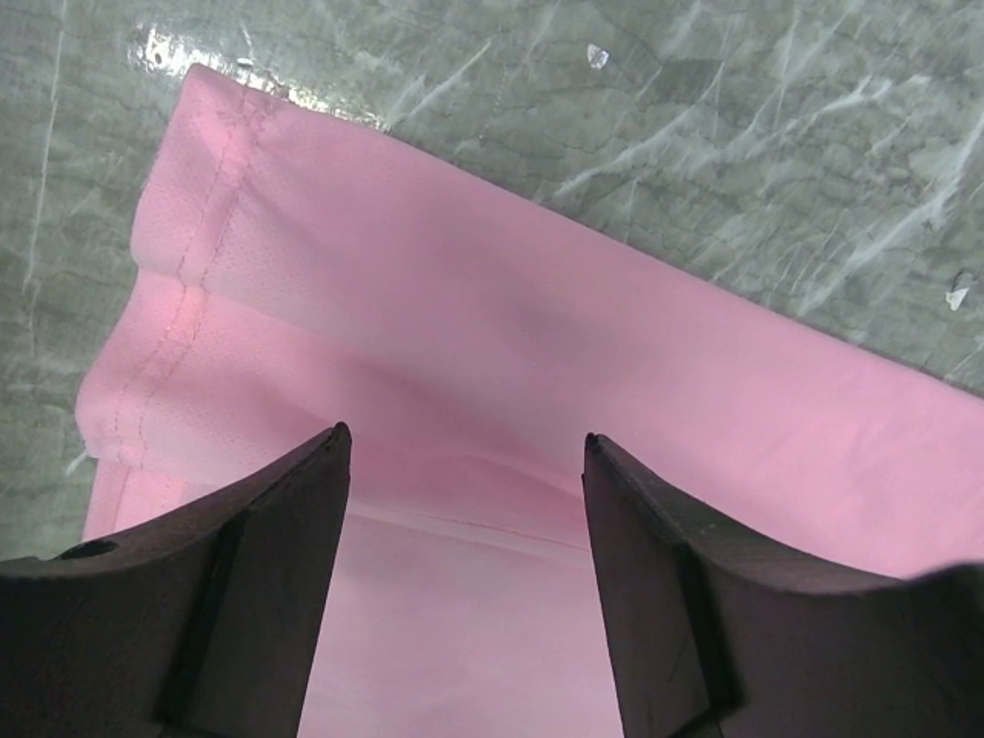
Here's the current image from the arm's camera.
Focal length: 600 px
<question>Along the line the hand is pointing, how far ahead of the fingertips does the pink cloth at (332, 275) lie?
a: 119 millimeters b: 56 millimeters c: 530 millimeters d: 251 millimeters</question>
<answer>b</answer>
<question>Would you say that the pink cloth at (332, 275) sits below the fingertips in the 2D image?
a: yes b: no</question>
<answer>b</answer>
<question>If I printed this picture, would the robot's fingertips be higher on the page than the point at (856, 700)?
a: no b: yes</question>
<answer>b</answer>
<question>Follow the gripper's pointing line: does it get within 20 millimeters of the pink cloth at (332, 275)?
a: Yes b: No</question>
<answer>b</answer>
